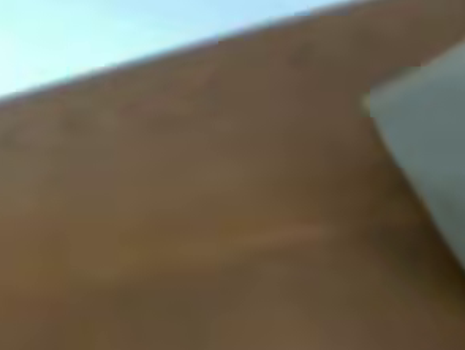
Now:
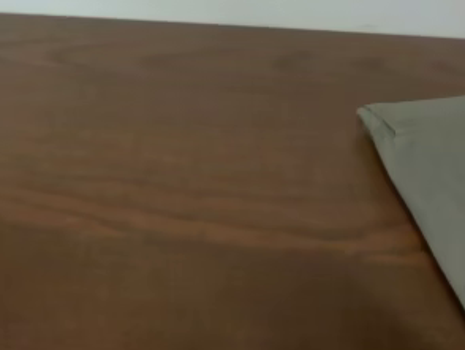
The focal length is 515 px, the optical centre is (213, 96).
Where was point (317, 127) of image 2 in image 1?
[335, 120]
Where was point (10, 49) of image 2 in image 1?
[92, 118]
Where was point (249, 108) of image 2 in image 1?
[283, 117]
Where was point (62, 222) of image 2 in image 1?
[195, 255]
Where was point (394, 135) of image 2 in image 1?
[390, 119]
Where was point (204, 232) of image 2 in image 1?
[284, 234]
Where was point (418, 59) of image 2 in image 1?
[400, 18]
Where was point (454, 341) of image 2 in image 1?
[451, 265]
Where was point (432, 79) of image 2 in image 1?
[414, 39]
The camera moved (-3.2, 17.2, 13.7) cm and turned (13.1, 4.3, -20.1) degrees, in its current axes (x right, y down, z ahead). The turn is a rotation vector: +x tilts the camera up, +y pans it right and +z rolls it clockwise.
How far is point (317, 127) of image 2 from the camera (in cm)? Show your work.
Match in image 1: (335, 120)
Lens distortion: small
Without the rotation = (335, 120) rotated by (-13.1, -4.3, 20.1) degrees = (263, 274)
Parallax in y = 274 − 127 = 147 px
Pixels from centre = 274 − 96 = 178 px
Depth = (focal length × move down − pixels from centre × move ahead) ÷ parallax = (515 × 17.2 − 178 × 13.7) ÷ 147 = (8858 − 2438.6) ÷ 147 = 6419.4 ÷ 147 = 43.7 cm
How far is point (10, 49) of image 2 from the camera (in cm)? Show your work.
Match in image 1: (92, 118)
Lens distortion: small
Without the rotation = (92, 118) rotated by (-13.1, -4.3, 20.1) degrees = (26, 186)
Parallax in y = 186 − 49 = 137 px
Pixels from centre = 186 − 96 = 90 px
Depth = (focal length × move down − pixels from centre × move ahead) ÷ parallax = (515 × 17.2 − 90 × 13.7) ÷ 137 = (8858 − 1233) ÷ 137 = 7625 ÷ 137 = 55.7 cm
